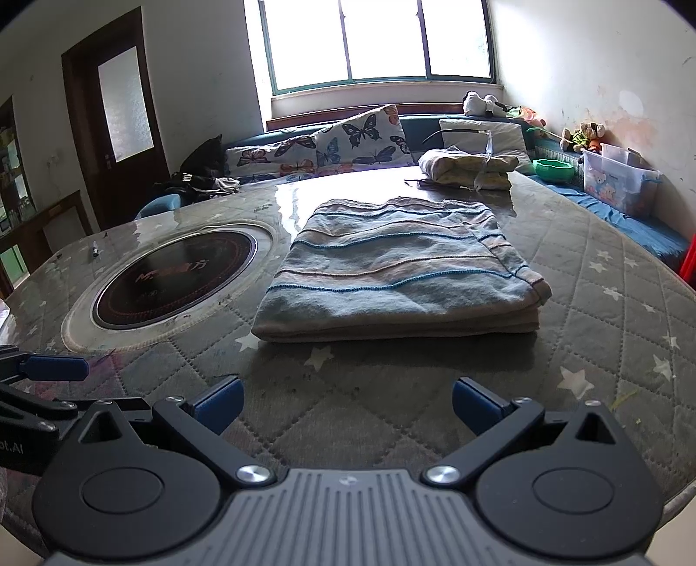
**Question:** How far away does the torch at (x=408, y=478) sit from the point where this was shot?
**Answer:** can't see any torch

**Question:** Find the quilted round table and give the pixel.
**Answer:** (x=609, y=314)

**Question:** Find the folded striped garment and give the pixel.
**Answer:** (x=400, y=274)

